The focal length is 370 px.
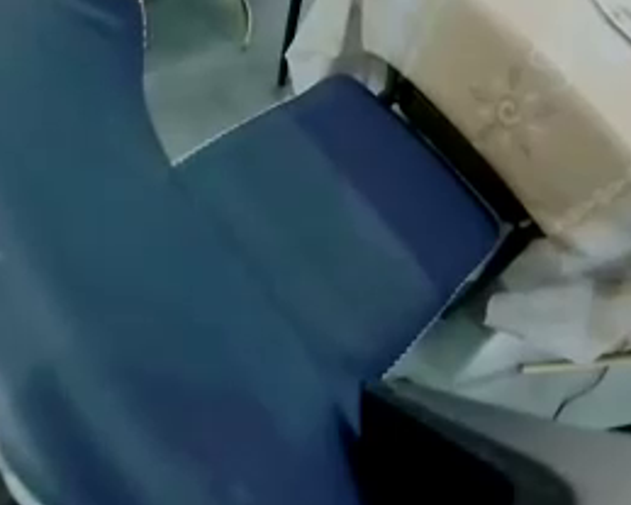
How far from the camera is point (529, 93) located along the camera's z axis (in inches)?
15.25

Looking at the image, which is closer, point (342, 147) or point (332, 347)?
point (332, 347)

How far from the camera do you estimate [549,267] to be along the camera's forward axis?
53.7cm

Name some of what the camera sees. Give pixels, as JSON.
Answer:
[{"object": "blue backrest", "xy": [108, 245]}]

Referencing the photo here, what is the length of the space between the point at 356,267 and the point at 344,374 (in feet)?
0.417

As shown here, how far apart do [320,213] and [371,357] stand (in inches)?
7.32

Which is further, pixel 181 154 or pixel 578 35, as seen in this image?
pixel 181 154

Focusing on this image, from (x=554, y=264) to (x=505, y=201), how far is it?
0.412 ft

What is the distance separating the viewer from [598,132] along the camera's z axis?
13.82 inches

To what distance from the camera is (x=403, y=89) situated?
558 mm

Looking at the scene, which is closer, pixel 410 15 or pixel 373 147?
pixel 410 15

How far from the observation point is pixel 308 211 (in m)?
0.463

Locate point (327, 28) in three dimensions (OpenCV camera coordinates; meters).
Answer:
(0.025, -0.383, 0.558)

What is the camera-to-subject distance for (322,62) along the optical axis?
61.9cm

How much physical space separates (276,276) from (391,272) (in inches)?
5.72

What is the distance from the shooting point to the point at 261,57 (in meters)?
1.116

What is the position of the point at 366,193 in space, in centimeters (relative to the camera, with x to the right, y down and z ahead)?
(7.1, -8.0, 50.3)

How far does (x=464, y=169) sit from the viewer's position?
55.6 centimetres
